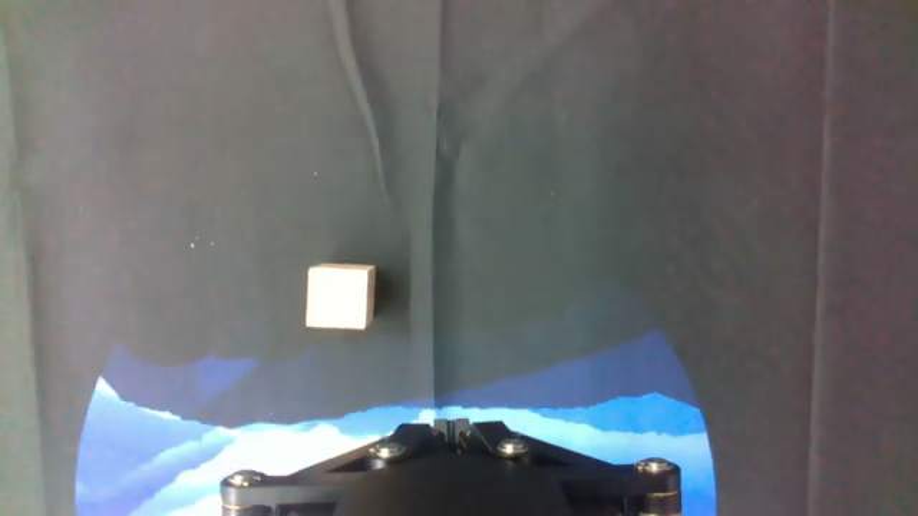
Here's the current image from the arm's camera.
Prompt: Check whether the width of the small block located at (339, 281) is under 0.6 inches.
Response: no

Prompt: Need depth of the small block located at (339, 281) from the camera.
Response: about 12.8 inches

